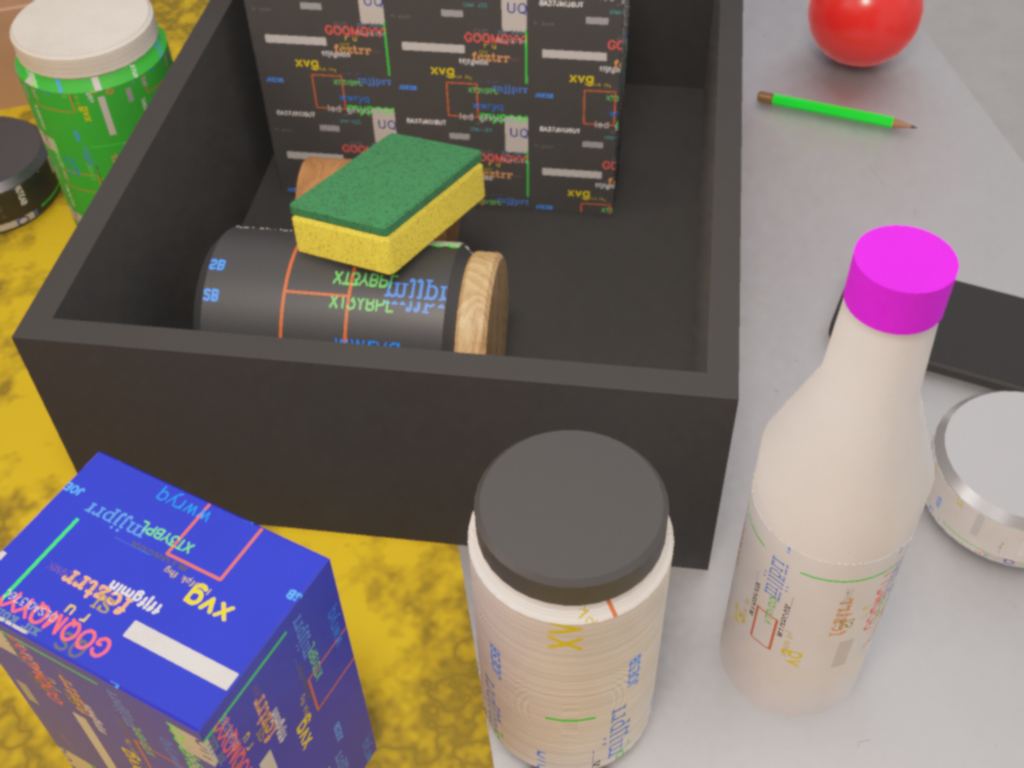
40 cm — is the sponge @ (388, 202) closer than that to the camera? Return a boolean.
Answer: False
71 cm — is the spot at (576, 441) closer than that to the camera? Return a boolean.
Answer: True
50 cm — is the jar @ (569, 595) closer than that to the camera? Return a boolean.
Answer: True
